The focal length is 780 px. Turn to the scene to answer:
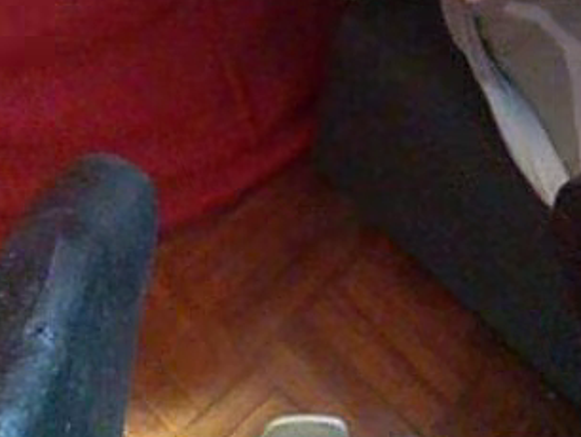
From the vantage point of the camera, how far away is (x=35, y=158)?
43.7 cm

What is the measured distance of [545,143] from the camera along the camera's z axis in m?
0.359

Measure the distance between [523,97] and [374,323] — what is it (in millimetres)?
268

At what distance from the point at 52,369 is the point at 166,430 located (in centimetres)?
51.2

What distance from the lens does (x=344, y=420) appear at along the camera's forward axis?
560mm

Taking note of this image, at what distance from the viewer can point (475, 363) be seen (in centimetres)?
57.6

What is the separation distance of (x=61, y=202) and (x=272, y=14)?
0.434 meters

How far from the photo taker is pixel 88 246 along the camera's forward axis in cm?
7.6

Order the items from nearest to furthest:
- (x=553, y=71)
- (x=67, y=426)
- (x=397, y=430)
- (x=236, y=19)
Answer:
(x=67, y=426) → (x=553, y=71) → (x=236, y=19) → (x=397, y=430)

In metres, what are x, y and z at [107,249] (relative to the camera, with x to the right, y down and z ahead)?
(-0.019, 0.003, 0.078)

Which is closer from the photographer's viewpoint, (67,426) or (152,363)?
(67,426)

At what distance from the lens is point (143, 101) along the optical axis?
18.05 inches

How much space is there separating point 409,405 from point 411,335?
5.1 centimetres

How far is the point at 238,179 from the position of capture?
589mm

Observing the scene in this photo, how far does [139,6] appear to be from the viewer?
40.3 cm

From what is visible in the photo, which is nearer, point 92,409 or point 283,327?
point 92,409

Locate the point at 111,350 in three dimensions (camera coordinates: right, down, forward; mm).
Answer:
(-18, 13, 77)

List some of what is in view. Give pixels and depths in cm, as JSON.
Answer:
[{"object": "wooden floor", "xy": [318, 348], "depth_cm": 57.6}]
